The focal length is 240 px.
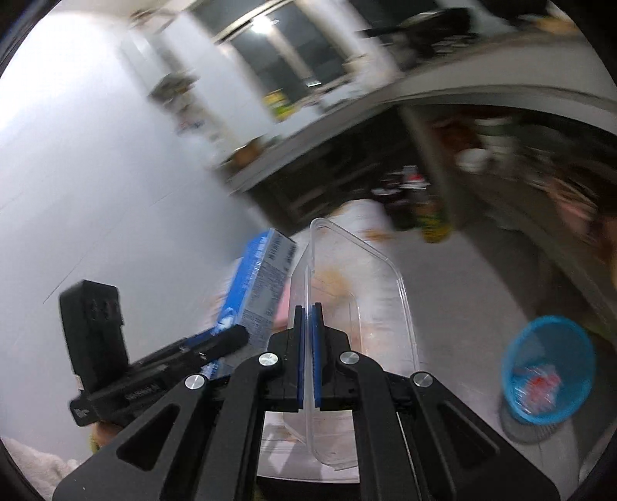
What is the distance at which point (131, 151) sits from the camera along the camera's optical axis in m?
0.690

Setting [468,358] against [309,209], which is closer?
[468,358]

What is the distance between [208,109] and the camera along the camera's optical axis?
1410 mm

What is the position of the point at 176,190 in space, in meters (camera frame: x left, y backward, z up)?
(0.552, -0.882, 0.274)

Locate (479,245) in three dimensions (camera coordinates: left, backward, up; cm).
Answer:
(-79.9, -87.8, 4.3)

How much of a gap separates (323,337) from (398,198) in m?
1.241

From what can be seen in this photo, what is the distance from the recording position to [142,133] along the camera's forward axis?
30.08 inches

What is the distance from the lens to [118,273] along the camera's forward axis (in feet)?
1.731

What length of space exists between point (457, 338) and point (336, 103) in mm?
1534

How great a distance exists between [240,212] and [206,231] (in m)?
0.353

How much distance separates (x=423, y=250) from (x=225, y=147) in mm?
1223

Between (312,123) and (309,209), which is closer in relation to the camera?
(312,123)

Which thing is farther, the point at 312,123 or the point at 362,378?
the point at 312,123

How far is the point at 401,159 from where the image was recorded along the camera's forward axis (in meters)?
1.379

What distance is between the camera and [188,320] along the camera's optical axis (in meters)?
0.703

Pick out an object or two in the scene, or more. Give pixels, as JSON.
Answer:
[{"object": "tray", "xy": [370, 304]}]

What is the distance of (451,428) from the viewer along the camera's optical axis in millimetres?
48

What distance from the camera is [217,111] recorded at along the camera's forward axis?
143.8 centimetres
